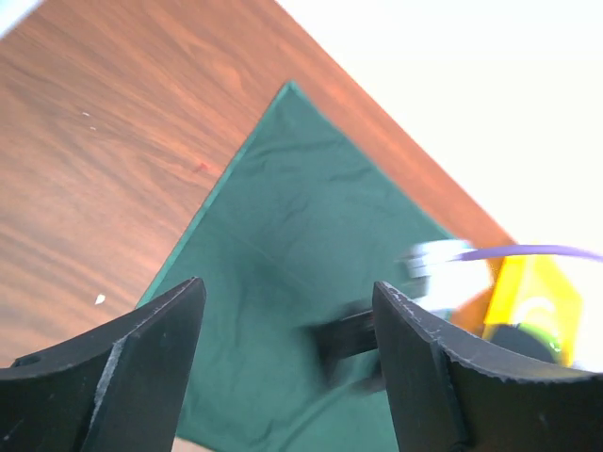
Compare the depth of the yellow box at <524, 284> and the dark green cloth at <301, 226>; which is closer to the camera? dark green cloth
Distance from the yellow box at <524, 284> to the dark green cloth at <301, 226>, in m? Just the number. 0.495
